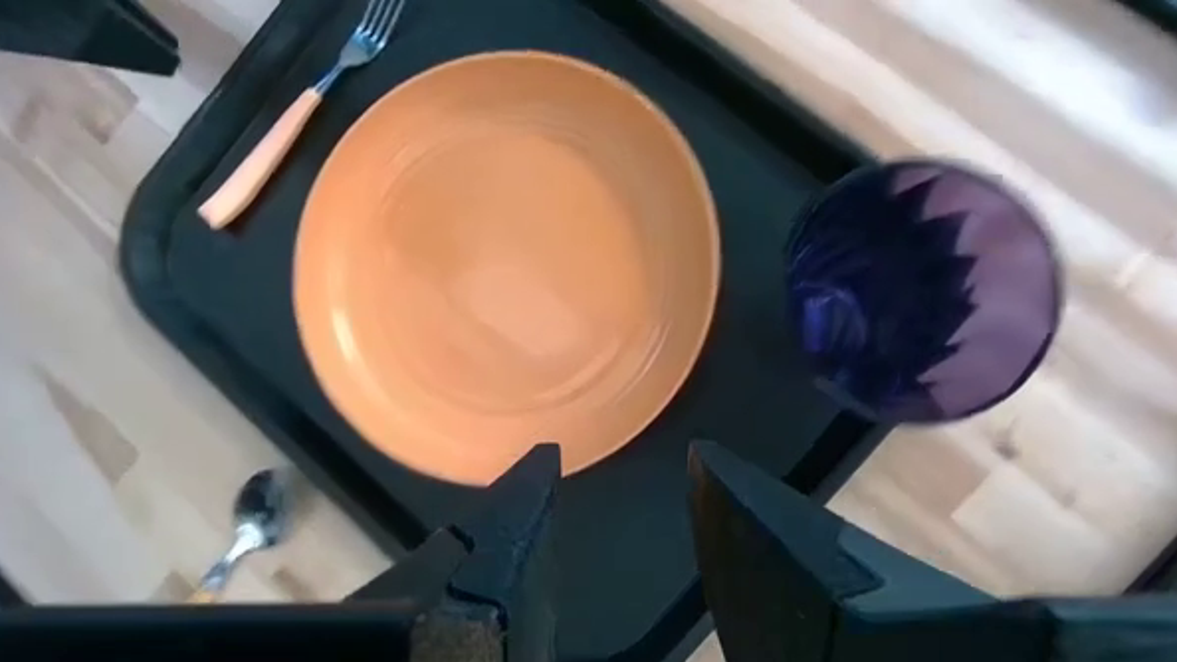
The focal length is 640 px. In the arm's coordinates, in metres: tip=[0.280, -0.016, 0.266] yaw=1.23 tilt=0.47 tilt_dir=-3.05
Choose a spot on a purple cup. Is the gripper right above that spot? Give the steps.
Purple cup: at (962, 276)
Spot straight below the gripper: (686, 421)
Error right in the image ~ 0.103 m
Error up in the image ~ 0.058 m
Image right, in the arm's axes = (cos(yaw), sin(yaw)) = (cos(1.23), sin(1.23)) = (0.334, 0.942)
Image up, in the arm's axes = (-sin(yaw), cos(yaw)) = (-0.942, 0.334)
Move = error right * image right + error up * image up = 0.103 * (0.334, 0.942) + 0.058 * (-0.942, 0.334) = (-0.020, 0.116) m
Target = tip + move = (0.280, -0.016) + (-0.020, 0.116) = (0.260, 0.100) m
Length of the move = sqrt((-0.020)**2 + 0.116**2) = 0.118 m
Lined up (within 0.02 m)? 0.118 >= 0.02, so no
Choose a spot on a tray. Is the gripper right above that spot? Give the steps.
Tray: at (209, 278)
Spot straight below the gripper: (686, 421)
Error right in the image ~ -0.319 m
Error up in the image ~ 0.094 m
Image right, in the arm's axes = (cos(yaw), sin(yaw)) = (cos(1.23), sin(1.23)) = (0.334, 0.942)
Image up, in the arm's axes = (-sin(yaw), cos(yaw)) = (-0.942, 0.334)
Move = error right * image right + error up * image up = -0.319 * (0.334, 0.942) + 0.094 * (-0.942, 0.334) = (-0.195, -0.269) m
Target = tip + move = (0.280, -0.016) + (-0.195, -0.269) = (0.085, -0.285) m
Length of the move = sqrt((-0.195)**2 + (-0.269)**2) = 0.332 m
Lined up (within 0.02 m)? 0.332 >= 0.02, so no
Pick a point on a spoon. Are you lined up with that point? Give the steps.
Spoon: at (262, 506)
Spot straight below the gripper: (686, 421)
Error right in the image ~ -0.263 m
Error up in the image ~ -0.056 m
Image right, in the arm's axes = (cos(yaw), sin(yaw)) = (cos(1.23), sin(1.23)) = (0.334, 0.942)
Image up, in the arm's axes = (-sin(yaw), cos(yaw)) = (-0.942, 0.334)
Move = error right * image right + error up * image up = -0.263 * (0.334, 0.942) + (-0.056) * (-0.942, 0.334) = (-0.035, -0.266) m
Target = tip + move = (0.280, -0.016) + (-0.035, -0.266) = (0.245, -0.282) m
Length of the move = sqrt((-0.035)**2 + (-0.266)**2) = 0.268 m
Lined up (within 0.02 m)? 0.268 >= 0.02, so no
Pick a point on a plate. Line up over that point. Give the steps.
Plate: at (508, 258)
Spot straight below the gripper: (686, 421)
Error right in the image ~ -0.108 m
Error up in the image ~ 0.099 m
Image right, in the arm's axes = (cos(yaw), sin(yaw)) = (cos(1.23), sin(1.23)) = (0.334, 0.942)
Image up, in the arm's axes = (-sin(yaw), cos(yaw)) = (-0.942, 0.334)
Move = error right * image right + error up * image up = -0.108 * (0.334, 0.942) + 0.099 * (-0.942, 0.334) = (-0.129, -0.069) m
Target = tip + move = (0.280, -0.016) + (-0.129, -0.069) = (0.151, -0.085) m
Length of the move = sqrt((-0.129)**2 + (-0.069)**2) = 0.146 m
Lined up before moving (within 0.02 m)? 0.146 >= 0.02, so no
